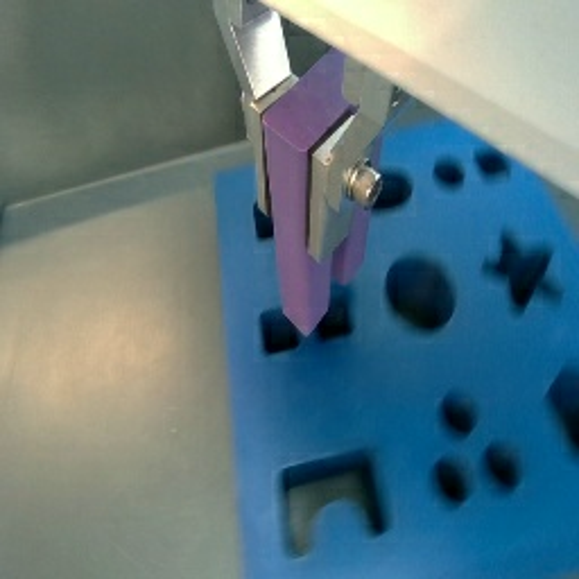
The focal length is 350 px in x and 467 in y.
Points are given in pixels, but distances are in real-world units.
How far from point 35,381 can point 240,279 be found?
177 mm

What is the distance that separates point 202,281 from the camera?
0.972 feet

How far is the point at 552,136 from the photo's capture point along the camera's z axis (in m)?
0.061

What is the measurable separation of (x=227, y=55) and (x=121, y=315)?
192 millimetres

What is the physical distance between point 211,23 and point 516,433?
0.309 meters

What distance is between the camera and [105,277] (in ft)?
1.000

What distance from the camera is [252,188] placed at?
0.264 meters

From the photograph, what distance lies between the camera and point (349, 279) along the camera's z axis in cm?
20.5

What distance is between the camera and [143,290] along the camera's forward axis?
0.975 ft

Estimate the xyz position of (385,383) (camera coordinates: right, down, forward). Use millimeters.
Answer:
(58, 40, 199)

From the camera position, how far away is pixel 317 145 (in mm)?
118

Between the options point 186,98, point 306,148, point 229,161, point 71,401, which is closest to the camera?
point 306,148

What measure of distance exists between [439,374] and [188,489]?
167 millimetres

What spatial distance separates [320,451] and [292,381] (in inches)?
1.30

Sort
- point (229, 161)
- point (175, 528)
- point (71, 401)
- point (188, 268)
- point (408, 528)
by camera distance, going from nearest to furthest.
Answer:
1. point (408, 528)
2. point (175, 528)
3. point (71, 401)
4. point (188, 268)
5. point (229, 161)

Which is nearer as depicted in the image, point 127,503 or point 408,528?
point 408,528

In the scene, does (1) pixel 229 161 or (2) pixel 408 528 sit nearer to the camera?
(2) pixel 408 528

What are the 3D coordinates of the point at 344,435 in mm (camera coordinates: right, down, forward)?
(33, 59, 189)

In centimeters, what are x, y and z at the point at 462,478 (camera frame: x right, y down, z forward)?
(9.3, 7.3, 18.0)

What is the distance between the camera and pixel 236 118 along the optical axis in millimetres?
344

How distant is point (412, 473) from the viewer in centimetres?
17.9

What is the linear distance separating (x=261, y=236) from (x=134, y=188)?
162 millimetres

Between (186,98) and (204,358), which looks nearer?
(204,358)
